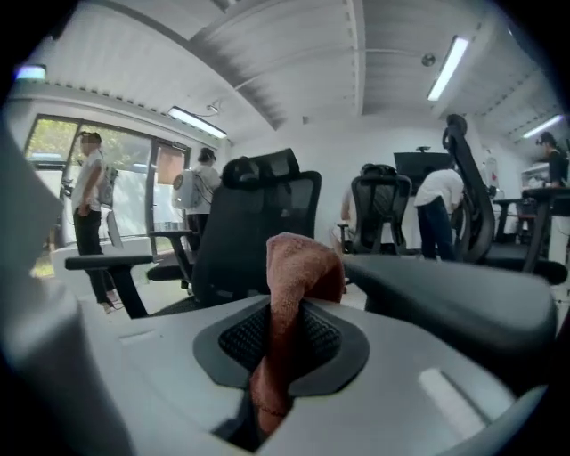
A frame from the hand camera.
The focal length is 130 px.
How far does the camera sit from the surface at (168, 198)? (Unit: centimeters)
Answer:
approx. 238.6 centimeters
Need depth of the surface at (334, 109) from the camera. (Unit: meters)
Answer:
approx. 2.150 meters
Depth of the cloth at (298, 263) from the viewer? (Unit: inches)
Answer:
approx. 4.0 inches
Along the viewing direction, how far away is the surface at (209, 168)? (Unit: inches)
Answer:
approx. 55.5 inches
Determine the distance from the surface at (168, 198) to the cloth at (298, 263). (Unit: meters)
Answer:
approx. 3.525 meters
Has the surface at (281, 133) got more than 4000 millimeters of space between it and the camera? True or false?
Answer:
false
